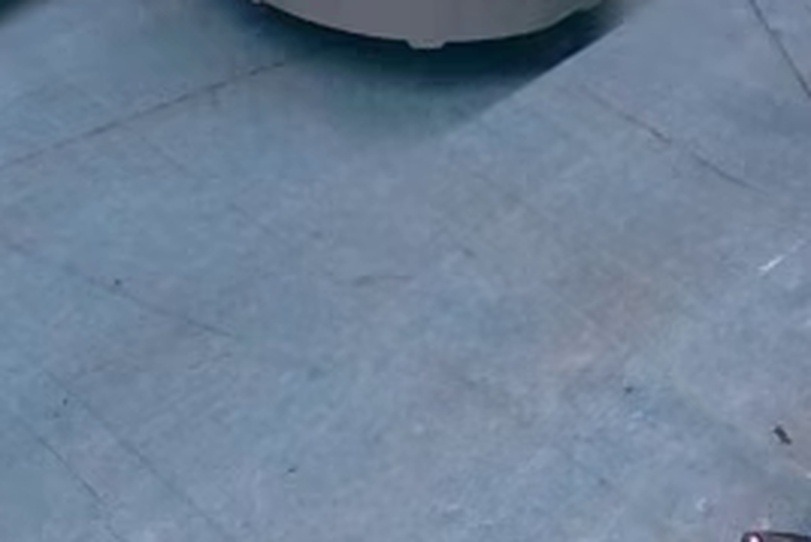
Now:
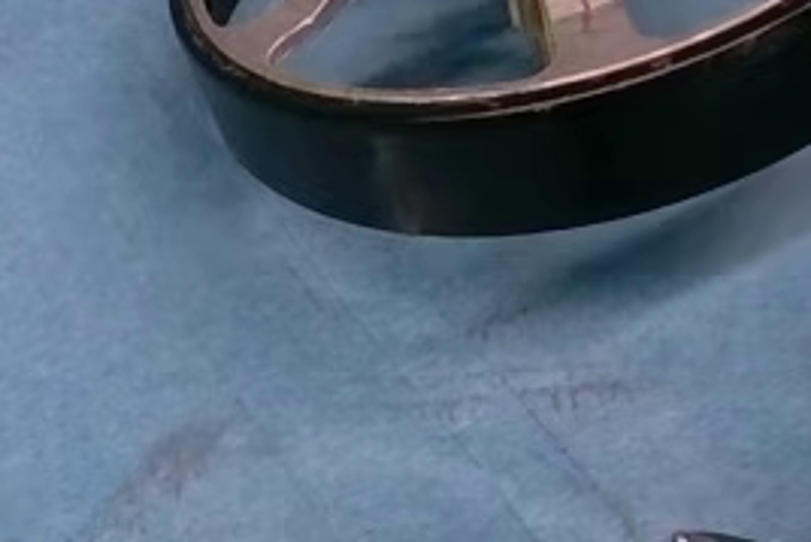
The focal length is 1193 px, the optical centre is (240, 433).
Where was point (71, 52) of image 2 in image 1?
out of view
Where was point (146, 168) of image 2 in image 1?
out of view
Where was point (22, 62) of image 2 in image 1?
out of view
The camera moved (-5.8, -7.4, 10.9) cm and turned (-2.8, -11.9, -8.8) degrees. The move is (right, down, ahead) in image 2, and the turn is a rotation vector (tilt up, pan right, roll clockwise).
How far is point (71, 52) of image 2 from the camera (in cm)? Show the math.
Same point in image 1: out of view, so can't triangulate
Depth ≈ 16.6 cm
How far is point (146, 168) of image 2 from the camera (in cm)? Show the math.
Same point in image 1: out of view, so can't triangulate
Depth ≈ 15.2 cm
